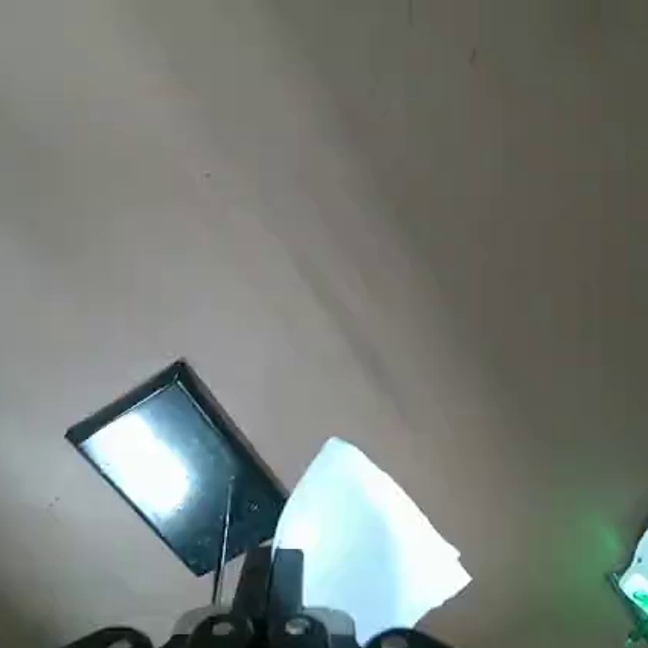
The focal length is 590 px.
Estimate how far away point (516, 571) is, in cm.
66.2
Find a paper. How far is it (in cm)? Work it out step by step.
Position in the image: (380, 564)
Opposite edges: (296, 485), (419, 618)
Span in the image = √((419 - 296)² + (618 - 485)²) = 181 px
Real span ≈ 5.5 cm
Depth = focal length · real span / span in the image = 590 · 5.5 / 181 = 17.9 cm
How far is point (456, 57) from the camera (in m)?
0.449
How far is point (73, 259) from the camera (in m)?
0.489
